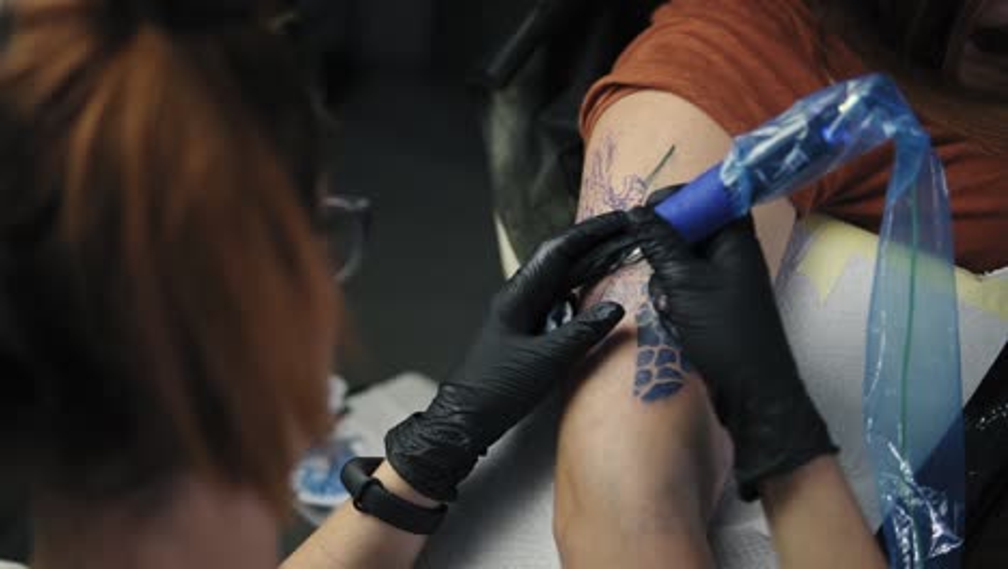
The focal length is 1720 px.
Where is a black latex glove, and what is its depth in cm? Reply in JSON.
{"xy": [507, 365], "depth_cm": 101.4}
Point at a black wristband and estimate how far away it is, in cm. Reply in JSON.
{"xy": [386, 498], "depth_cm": 101.5}
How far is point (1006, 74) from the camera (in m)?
1.130
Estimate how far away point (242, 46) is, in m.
0.721
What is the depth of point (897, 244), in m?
1.009
